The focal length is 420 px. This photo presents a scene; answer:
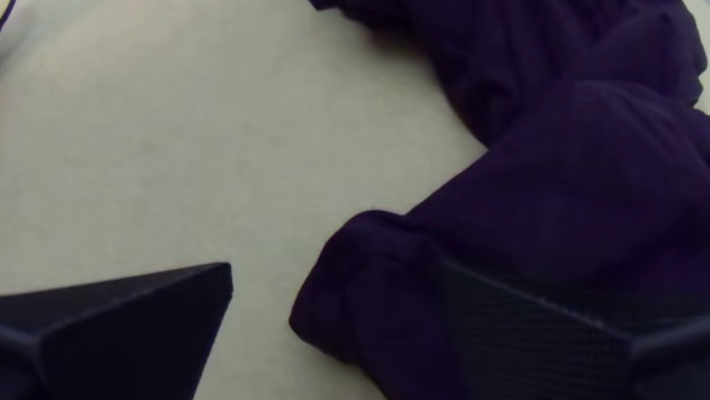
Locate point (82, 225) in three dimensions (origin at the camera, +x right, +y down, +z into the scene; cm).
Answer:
(-14.7, 1.7, 19.2)

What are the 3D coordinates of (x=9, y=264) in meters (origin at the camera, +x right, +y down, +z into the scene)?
(-0.200, 0.043, 0.179)

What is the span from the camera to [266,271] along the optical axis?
18.6 cm

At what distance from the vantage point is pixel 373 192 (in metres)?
0.203

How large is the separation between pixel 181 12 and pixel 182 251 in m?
0.174

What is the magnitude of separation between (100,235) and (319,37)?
17.3cm

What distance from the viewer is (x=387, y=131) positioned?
21.7cm

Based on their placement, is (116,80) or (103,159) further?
(116,80)

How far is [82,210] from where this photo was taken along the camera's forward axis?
7.69 inches

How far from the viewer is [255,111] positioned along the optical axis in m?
0.221

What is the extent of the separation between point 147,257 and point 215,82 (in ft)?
0.356

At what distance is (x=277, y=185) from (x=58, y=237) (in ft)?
0.424

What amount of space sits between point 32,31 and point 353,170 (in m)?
0.305

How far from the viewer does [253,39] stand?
0.243 metres

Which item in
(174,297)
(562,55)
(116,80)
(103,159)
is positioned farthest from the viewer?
(116,80)

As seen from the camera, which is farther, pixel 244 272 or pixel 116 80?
pixel 116 80

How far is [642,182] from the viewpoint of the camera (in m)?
0.113

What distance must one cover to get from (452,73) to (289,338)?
5.96 inches

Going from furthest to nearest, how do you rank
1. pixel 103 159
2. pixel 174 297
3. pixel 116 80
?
pixel 116 80 → pixel 103 159 → pixel 174 297

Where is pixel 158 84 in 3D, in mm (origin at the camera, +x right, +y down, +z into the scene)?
(-120, -69, 229)

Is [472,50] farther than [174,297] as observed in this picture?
Yes

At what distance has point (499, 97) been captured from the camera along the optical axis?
189 millimetres

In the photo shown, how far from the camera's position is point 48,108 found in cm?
22.2
